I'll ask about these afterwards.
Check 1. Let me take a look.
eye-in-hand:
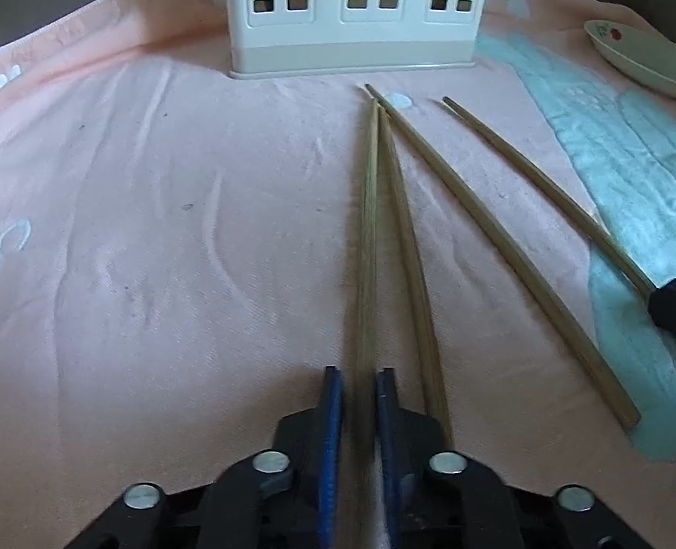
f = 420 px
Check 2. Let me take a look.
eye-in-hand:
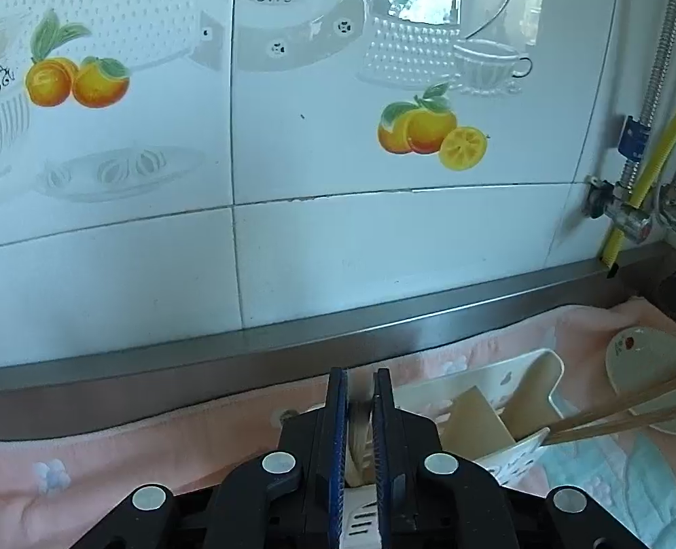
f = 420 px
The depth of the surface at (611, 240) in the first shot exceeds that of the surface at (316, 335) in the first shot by 29 mm.
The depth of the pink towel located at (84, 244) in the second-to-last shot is 163 mm.
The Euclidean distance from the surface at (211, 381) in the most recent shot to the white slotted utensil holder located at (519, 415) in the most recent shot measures 253 mm.
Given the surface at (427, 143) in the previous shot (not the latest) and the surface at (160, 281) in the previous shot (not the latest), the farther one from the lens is the surface at (427, 143) in the previous shot (not the latest).
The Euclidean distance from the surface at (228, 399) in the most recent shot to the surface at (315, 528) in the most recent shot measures 280 mm.
